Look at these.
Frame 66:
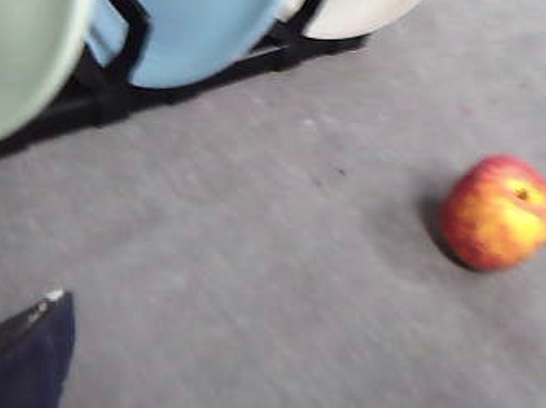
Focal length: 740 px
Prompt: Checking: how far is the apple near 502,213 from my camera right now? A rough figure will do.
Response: 472 mm

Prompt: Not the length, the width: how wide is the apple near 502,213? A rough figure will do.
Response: 79 mm

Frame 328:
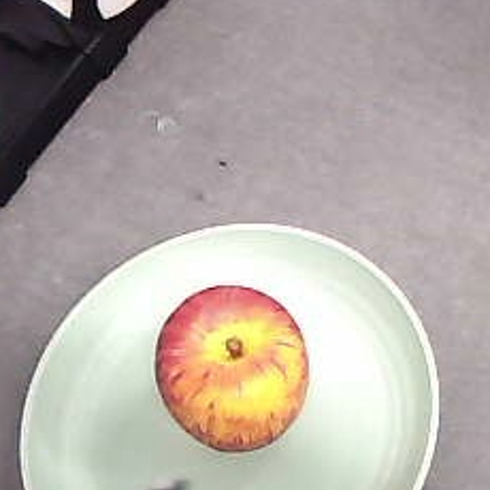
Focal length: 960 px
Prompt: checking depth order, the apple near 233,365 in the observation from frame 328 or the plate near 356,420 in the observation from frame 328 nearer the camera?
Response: The apple

